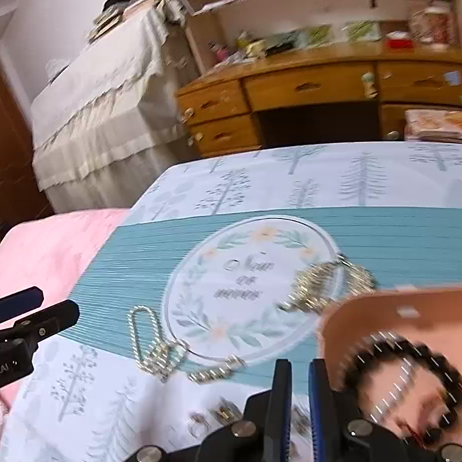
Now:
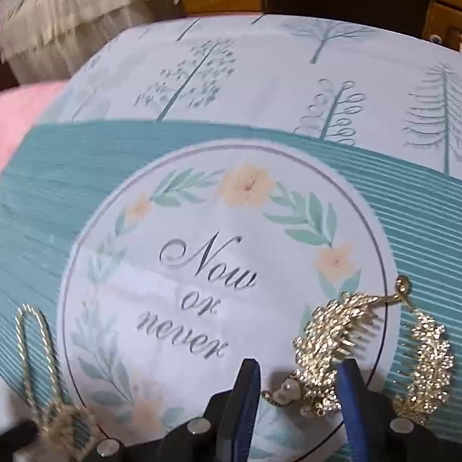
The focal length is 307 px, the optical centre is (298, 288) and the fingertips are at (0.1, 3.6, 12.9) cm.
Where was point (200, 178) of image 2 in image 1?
[241, 235]
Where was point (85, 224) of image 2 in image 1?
[177, 264]
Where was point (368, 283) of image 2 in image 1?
[323, 257]
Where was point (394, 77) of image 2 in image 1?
[334, 170]
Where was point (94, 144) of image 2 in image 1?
[172, 230]
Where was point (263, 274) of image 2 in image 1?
[276, 263]
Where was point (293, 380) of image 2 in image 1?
[292, 297]
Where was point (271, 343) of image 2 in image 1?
[282, 286]
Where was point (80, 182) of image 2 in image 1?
[167, 248]
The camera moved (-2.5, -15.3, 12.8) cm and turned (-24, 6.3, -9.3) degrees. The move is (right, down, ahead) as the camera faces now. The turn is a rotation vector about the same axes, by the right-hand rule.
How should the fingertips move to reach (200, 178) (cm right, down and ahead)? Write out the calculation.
In image 1: (241, 235)
Lens distortion: significant, but it mostly cancels in the depth
With the camera's turn undone = (241, 235) rotated by (24, -6.3, 9.3) degrees = (214, 64)
Parallax in y = 64 - 178 = -114 px
Pixels from centre = 64 - 288 = -224 px
Depth = (focal length × move down - pixels from centre × move ahead) / parallax = (307 × (-15.3) - (-224) × 12.8) / (-114) = (-4697.1 - (-2867.2)) / (-114) = -1829.9 / (-114) = 16.1 cm
Right of the camera ≈ -5.6 cm
Down from the camera ≈ -6.3 cm
Offset = (right, down, depth) - fingertips = (-5.6, -6.3, 16.1) - (0.1, 3.6, 12.9) = (-5.7, -9.9, 3.2) cm
If I closed now, would that point be between the fingertips? no
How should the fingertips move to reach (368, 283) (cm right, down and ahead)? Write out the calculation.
In image 1: (323, 257)
Lens distortion: small
With the camera's turn undone = (323, 257) rotated by (24, -6.3, 9.3) degrees = (307, 116)
Parallax in y = 116 - 283 = -167 px
Pixels from centre = 116 - 288 = -172 px
Depth = (focal length × move down - pixels from centre × move ahead) / parallax = (307 × (-15.3) - (-172) × 12.8) / (-167) = (-4697.1 - (-2201.6)) / (-167) = -2495.5 / (-167) = 14.9 cm
Right of the camera = (x - centre x) × depth / focal length = (368 - 298) × 14.9 / 307 = 3.4 cm
Down from the camera = (y - centre y) × depth / focal length = (283 - 288) × 14.9 / 307 = -0.2 cm
Offset = (right, down, depth) - fingertips = (3.4, -0.2, 14.9) - (0.1, 3.6, 12.9) = (3.3, -3.8, 2.0) cm
If I closed now, would that point be between the fingertips? no
